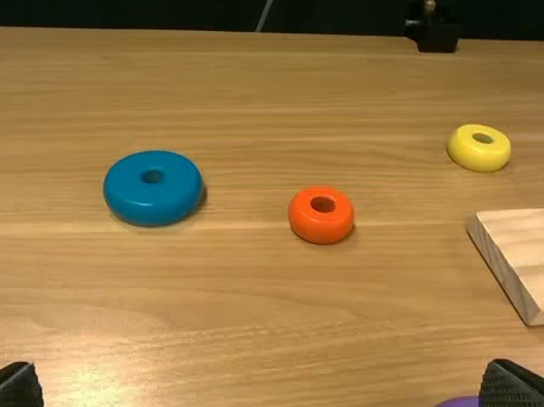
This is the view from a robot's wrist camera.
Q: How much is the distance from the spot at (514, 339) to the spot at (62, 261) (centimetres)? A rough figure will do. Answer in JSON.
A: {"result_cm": 27}
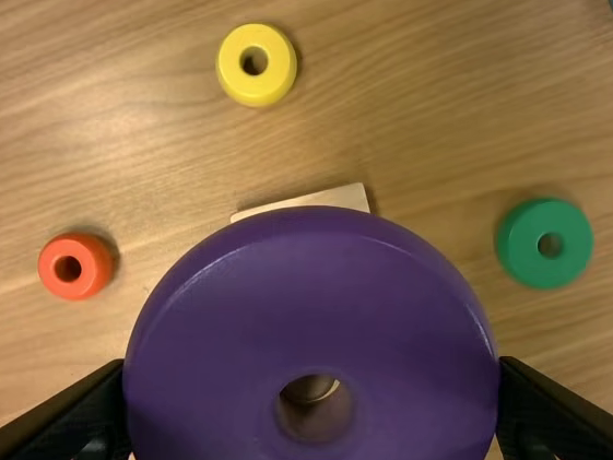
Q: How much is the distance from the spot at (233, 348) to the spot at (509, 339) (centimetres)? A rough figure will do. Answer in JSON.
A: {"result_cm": 26}
